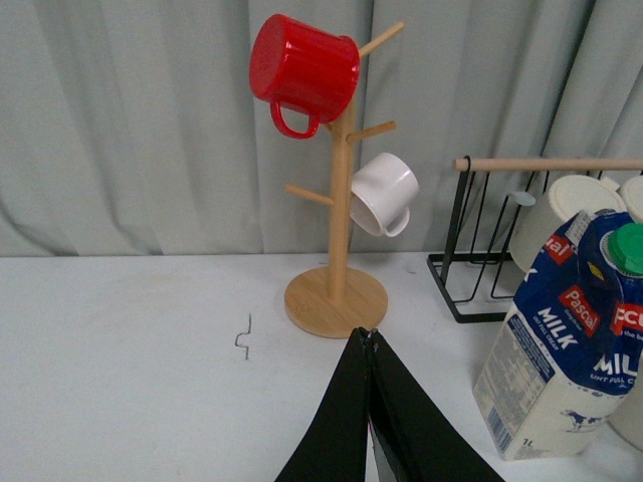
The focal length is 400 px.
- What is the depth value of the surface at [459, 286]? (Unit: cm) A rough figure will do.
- Approx. 53 cm
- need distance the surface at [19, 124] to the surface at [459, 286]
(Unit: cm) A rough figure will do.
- Approx. 55 cm
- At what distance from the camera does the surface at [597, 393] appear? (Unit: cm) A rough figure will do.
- Approx. 25 cm
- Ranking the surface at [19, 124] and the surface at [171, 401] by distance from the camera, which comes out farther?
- The surface at [19, 124]
